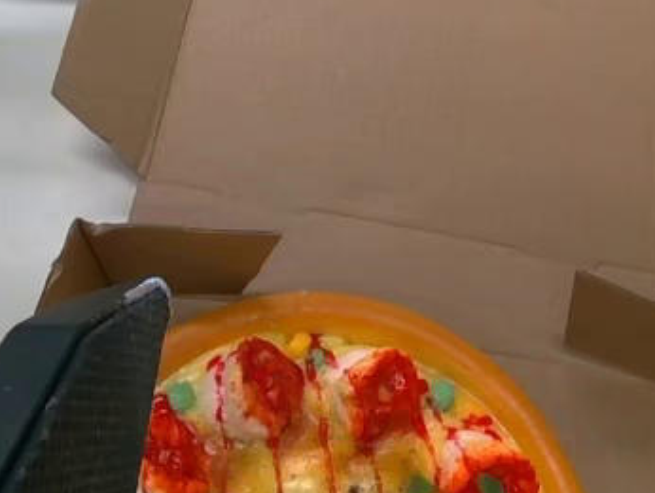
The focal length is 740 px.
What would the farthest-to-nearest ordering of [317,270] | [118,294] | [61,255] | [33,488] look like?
[317,270] → [61,255] → [118,294] → [33,488]

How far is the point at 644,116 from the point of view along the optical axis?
318 mm

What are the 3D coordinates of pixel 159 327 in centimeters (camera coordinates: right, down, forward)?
(-2.2, 1.1, 9.9)

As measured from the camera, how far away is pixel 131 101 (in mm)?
301

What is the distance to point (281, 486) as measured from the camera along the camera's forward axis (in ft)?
0.740

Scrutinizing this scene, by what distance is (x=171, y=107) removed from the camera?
311 mm

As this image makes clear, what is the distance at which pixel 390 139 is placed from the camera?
314 mm

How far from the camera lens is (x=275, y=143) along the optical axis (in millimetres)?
309

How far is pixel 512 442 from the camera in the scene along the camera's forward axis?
0.782ft

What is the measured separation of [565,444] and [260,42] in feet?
0.665

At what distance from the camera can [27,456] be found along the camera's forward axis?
6.2 centimetres

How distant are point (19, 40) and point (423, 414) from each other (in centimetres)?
23.9

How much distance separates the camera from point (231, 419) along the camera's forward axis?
227 mm

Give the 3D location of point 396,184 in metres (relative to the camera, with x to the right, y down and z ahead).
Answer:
(0.029, -0.025, 0.306)

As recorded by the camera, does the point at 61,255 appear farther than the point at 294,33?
No

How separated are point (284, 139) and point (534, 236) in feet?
0.363

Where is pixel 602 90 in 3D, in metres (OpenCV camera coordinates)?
(0.122, -0.069, 0.320)

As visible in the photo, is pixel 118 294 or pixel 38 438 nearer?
pixel 38 438

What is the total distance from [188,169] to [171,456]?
4.77 inches

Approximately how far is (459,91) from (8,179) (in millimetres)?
188

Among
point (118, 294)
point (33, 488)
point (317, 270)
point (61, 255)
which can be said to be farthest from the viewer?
point (317, 270)

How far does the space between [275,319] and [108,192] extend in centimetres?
9.1

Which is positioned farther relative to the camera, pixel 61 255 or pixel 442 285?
pixel 442 285
